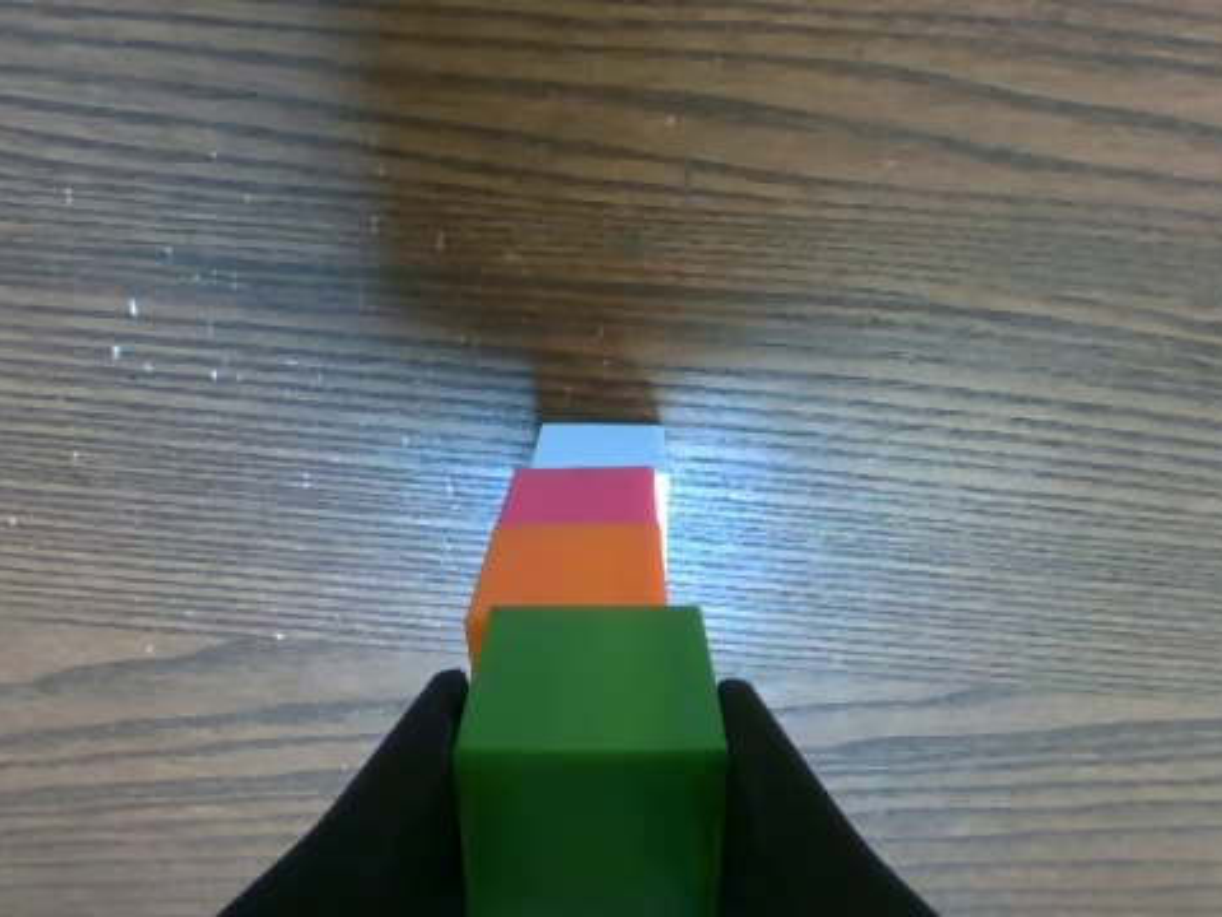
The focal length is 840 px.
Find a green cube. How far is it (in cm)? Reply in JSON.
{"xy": [589, 739], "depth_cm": 8.0}
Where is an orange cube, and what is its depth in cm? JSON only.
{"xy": [571, 561], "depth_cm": 11.6}
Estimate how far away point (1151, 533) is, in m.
0.184
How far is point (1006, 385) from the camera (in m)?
0.172
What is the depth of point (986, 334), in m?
0.168
